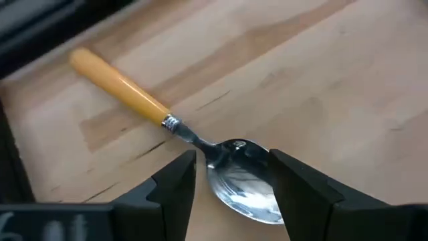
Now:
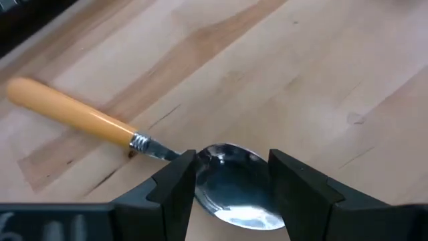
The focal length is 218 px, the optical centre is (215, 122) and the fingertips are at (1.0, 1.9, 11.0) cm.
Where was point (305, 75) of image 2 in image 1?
[346, 80]
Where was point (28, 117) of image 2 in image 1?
[91, 87]
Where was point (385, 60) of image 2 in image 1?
out of view
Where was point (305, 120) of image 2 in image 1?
[341, 122]
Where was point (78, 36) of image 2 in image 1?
[142, 25]
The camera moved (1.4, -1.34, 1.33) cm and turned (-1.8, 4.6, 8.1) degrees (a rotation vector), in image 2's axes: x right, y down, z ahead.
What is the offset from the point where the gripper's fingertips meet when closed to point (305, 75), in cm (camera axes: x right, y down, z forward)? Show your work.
Same point in image 1: (346, 80)
Lens distortion: small
Corrected for the turn = (346, 80) rotated by (1.8, -4.6, -8.1) degrees = (317, 59)
Disparity in y = 59 - 75 = -16 px
Pixels from centre = 59 - 122 = -63 px
Depth = (focal length * move down - pixels from centre * move ahead) / disparity = (218 * (-1.34) - (-63) * 1.33) / (-16) = (-292.12 - (-83.79)) / (-16) = -208.33 / (-16) = 13.0 cm
Right of the camera = (x - centre x) * depth / focal length = (305 - 215) * 13.0 / 218 = 5.4 cm
Down from the camera = (y - centre y) * depth / focal length = (75 - 122) * 13.0 / 218 = -2.8 cm
Offset = (right, down, depth) - fingertips = (5.4, -2.8, 13.0) - (1.0, 1.9, 11.0) = (4.4, -4.7, 2.0) cm
Between the fingers? no
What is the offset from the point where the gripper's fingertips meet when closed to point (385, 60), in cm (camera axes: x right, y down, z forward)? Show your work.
Same point in image 1: out of view, so can't triangulate
Depth: about 12.7 cm
Right of the camera: about 10.1 cm
Down from the camera: about -3.7 cm
Offset = (right, down, depth) - fingertips = (10.1, -3.7, 12.7) - (1.0, 1.9, 11.0) = (9.1, -5.6, 1.7) cm
Between the fingers? no
